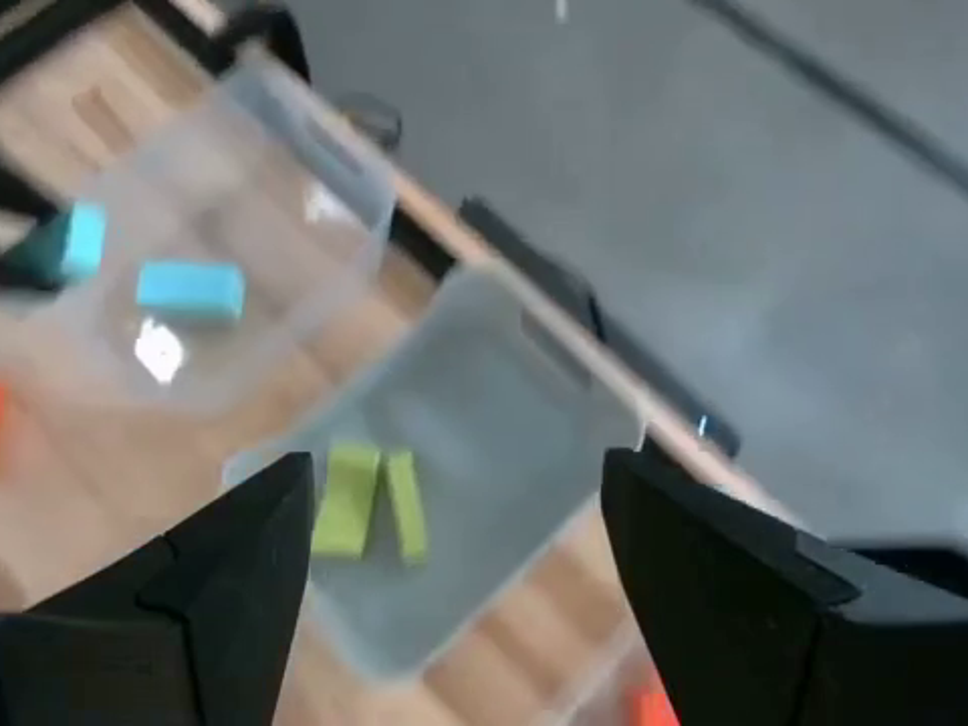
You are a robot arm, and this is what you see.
Shifting the light blue block at (182, 289) which way, left or right in the camera view, would widen the horizontal gap between it and the lime green block at (339, 535)?
A) right
B) left
B

If the arm adds an item to the right end of the row formed by the light blue block at (182, 289) and the lime green block at (339, 535), which one does it go next to, the light blue block at (182, 289) or the lime green block at (339, 535)?
A) the light blue block
B) the lime green block
B

With y measured upward from the image's bottom edge, which of the lime green block at (339, 535) or the light blue block at (182, 289) comes first when sorting by y descending?
A) the light blue block
B) the lime green block
A

